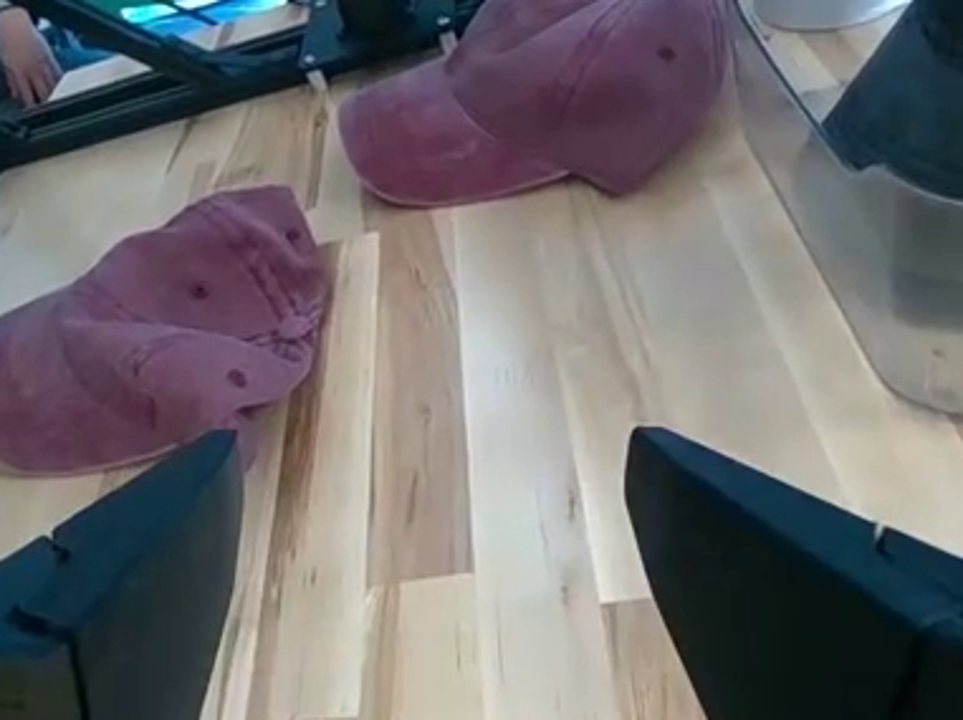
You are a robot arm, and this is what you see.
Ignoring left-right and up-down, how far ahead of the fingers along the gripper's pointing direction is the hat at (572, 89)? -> around 364 mm
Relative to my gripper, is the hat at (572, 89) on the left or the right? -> right
